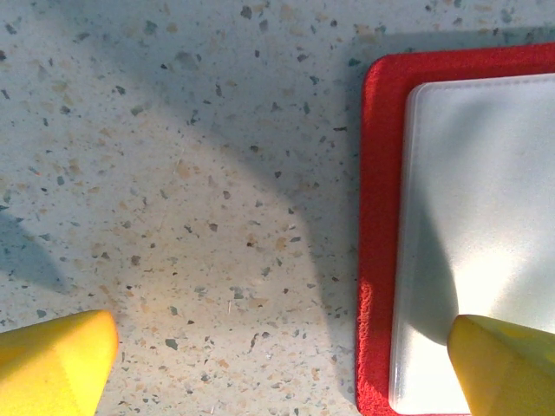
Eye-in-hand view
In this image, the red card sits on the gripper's right.
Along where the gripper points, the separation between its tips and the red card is 0.014 meters.
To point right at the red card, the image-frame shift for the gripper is up.
